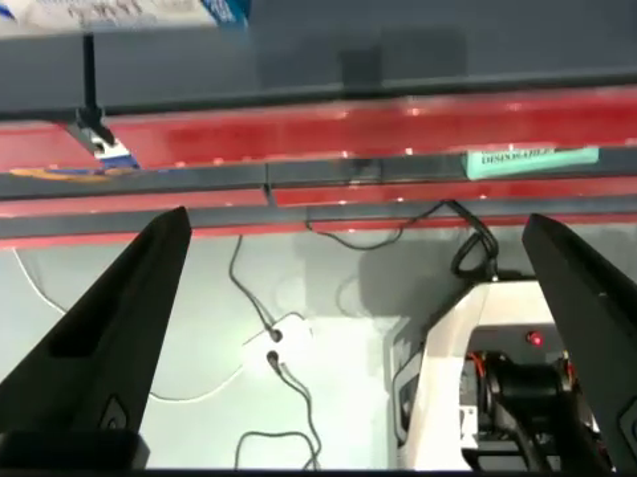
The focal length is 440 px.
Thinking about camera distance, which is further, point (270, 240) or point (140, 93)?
point (270, 240)

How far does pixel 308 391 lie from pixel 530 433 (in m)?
0.572

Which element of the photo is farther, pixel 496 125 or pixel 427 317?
pixel 427 317

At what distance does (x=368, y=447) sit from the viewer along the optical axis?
1.202m

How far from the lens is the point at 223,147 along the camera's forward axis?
26.2 centimetres

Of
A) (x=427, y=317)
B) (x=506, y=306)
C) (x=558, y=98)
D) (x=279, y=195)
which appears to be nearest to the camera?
(x=558, y=98)

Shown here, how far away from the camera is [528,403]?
89.3 centimetres

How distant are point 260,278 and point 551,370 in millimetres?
718

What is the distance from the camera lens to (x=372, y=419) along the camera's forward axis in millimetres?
1187

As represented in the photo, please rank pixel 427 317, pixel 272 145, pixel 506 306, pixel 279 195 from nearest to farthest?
pixel 272 145
pixel 279 195
pixel 506 306
pixel 427 317

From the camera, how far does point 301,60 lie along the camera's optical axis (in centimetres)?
23.3

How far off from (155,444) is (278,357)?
0.467 m

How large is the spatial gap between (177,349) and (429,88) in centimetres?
116.1

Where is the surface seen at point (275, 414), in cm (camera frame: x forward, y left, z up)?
(121.1, 12.0, -49.3)

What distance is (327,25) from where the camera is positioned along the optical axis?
232 mm

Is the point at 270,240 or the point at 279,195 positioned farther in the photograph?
the point at 270,240

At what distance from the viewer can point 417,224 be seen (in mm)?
1029

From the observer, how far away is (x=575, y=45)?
21.7 centimetres

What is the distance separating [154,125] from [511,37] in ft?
0.645

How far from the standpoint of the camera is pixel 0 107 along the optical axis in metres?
0.253

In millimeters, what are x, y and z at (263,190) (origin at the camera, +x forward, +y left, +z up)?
(644, 81, 71)

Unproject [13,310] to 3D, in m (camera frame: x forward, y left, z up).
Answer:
(1.236, 0.862, -0.205)

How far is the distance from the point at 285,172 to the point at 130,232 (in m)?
0.564
